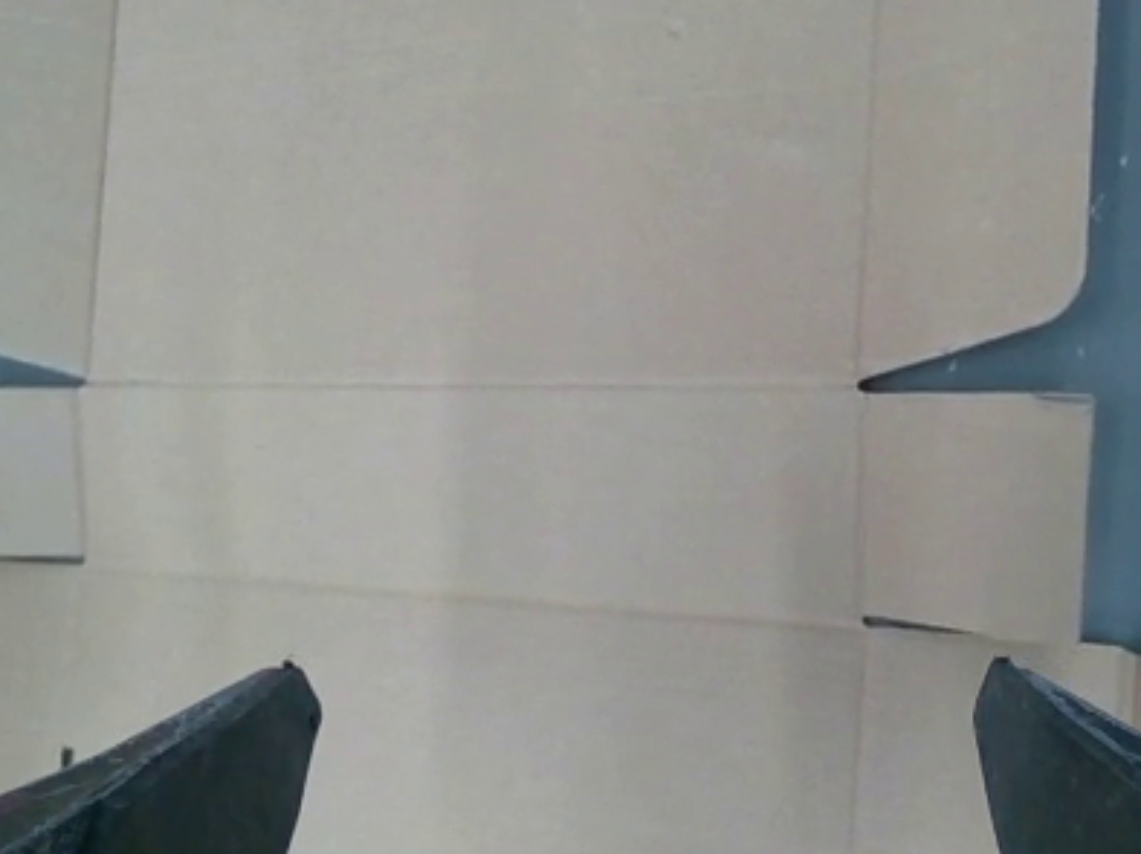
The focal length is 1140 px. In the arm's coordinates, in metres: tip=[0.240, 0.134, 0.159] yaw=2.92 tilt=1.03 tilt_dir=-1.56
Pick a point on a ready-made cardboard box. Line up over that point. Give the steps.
Ready-made cardboard box: pixel (470, 198)
Spot straight below the gripper: (854, 678)
Gap right in the picture ≈ -0.110 m
Gap up in the picture ≈ 0.137 m
Picture right, in the arm's axes = (cos(yaw), sin(yaw)) = (cos(2.92), sin(2.92)) = (-0.976, 0.220)
Picture up, in the arm's axes = (-sin(yaw), cos(yaw)) = (-0.220, -0.976)
Move = gap right * picture right + gap up * picture up = -0.110 * (-0.976, 0.220) + 0.137 * (-0.220, -0.976) = (0.077, -0.158) m
New position = tip + move = (0.240, 0.134) + (0.077, -0.158) = (0.317, -0.024) m
Length of the move = sqrt(0.077^2 + (-0.158)^2) = 0.176 m
Lined up before the move (within 0.02 m)? 0.176 >= 0.02, so no
